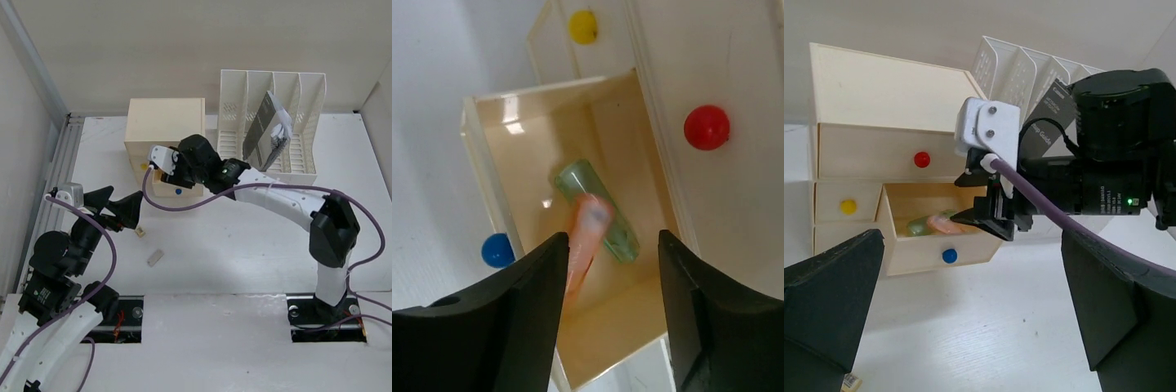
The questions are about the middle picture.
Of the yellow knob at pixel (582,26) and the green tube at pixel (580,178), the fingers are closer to the green tube.
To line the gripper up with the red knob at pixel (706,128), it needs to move 1.5 inches to the right.
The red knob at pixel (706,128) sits 5.3 inches from the camera.
